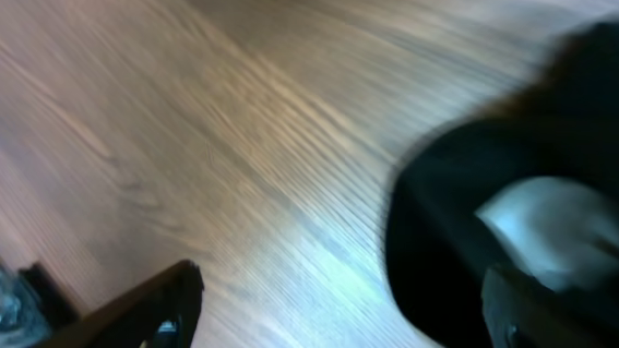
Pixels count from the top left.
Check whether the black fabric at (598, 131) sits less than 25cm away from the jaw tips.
yes

